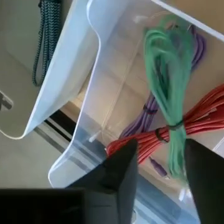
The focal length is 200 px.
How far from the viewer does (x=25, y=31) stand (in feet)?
0.812

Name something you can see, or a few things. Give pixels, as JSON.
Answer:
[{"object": "dark teal cable", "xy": [47, 31]}]

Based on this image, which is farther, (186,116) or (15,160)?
(15,160)

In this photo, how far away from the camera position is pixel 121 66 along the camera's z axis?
20.7cm

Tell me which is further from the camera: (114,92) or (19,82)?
(19,82)

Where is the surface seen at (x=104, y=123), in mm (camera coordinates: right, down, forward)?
(-8, 14, 254)

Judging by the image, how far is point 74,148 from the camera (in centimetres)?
23.0

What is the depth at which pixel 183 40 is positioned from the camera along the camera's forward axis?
0.496 feet

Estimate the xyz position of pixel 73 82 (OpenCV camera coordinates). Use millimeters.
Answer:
(-36, -28, 202)

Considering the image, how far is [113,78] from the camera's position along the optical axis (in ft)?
0.714

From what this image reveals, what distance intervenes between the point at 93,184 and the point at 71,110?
21.9 cm

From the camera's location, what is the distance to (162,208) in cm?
22.9

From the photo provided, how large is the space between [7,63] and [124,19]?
0.158m

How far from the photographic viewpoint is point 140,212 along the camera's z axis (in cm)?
21.8

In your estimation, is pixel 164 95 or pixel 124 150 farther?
pixel 164 95

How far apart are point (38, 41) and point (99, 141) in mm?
135

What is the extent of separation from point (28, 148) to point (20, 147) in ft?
0.379

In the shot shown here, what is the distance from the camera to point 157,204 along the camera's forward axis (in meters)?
0.231
